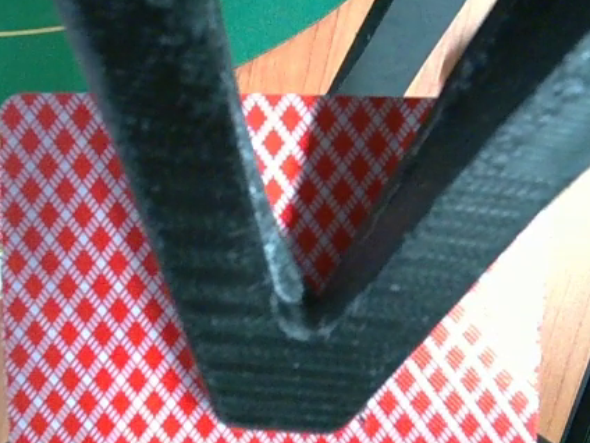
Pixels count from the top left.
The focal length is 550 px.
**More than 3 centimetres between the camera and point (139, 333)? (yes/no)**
Yes.

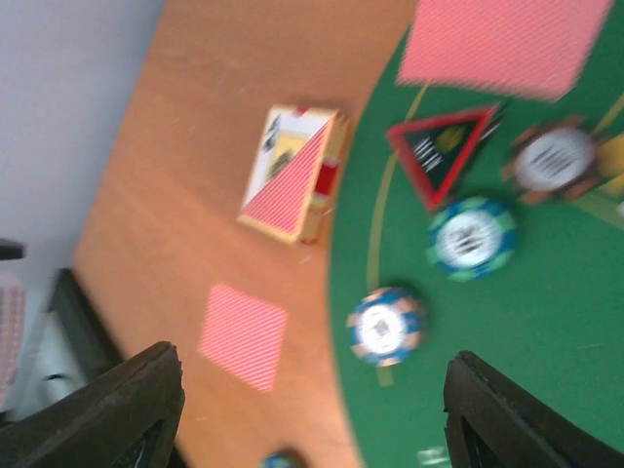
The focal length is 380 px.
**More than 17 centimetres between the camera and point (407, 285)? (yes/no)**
Yes.

